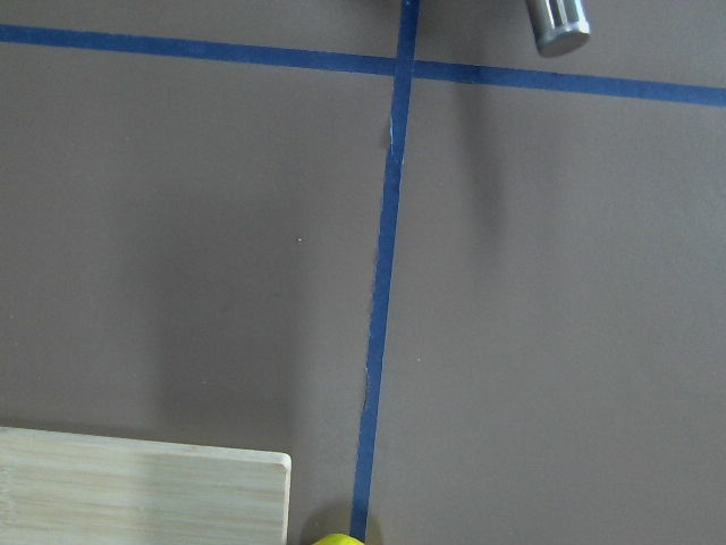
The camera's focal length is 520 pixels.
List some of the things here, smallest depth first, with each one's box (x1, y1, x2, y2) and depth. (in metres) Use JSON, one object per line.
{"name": "silver metal cylinder", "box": [526, 0, 590, 57], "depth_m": 0.190}
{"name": "light wooden board", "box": [0, 427, 290, 545], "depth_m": 0.314}

